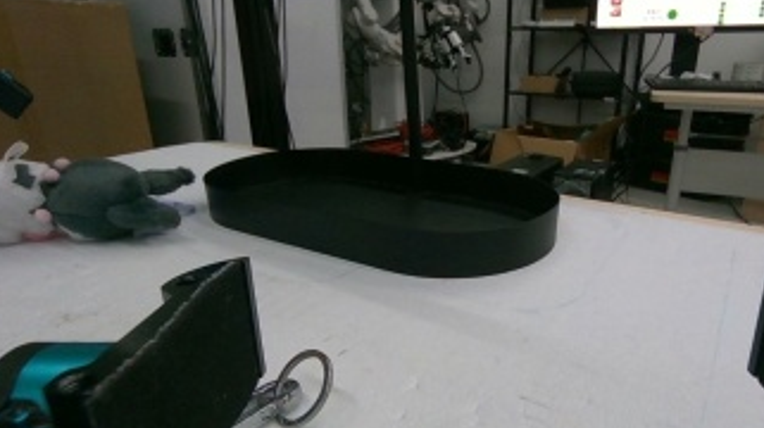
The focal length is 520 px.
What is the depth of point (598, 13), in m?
1.600
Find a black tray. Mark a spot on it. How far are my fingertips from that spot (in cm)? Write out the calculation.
Where the fingertips would meet: pixel (490, 286), depth ≈ 11.2 cm
Black tray: pixel (286, 189), depth ≈ 47.7 cm
Forward = object depth − fingertip depth = 47.7 − 11.2 = 36.5 cm
Right of the fingertips ≈ -15.9 cm
Down from the fingertips ≈ -6.8 cm
Straight-line distance = √(forward² + right² + down²) = √(36.5² + (-15.9)² + (-6.8)²) = 40.4 cm
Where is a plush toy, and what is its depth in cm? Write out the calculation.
Position in the image: (34, 200)
Opposite edges: (80, 160), (80, 238)
Size in the image = 238 − 160 = 78 px
True size ≈ 5.4 cm
Distance from the camera = focal length × true size ÷ size in the image = 520 × 5.4 ÷ 78 = 36.0 cm
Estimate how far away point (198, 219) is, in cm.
40.6
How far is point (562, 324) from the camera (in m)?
0.262
